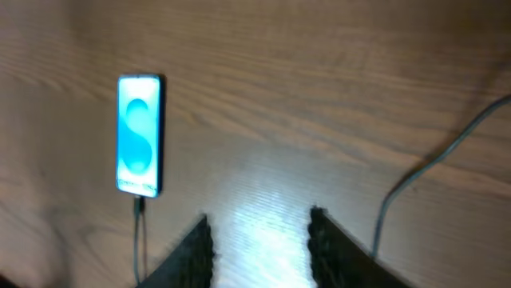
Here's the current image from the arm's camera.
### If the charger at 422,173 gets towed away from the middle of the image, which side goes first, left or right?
right

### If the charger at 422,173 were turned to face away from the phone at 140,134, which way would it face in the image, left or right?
right

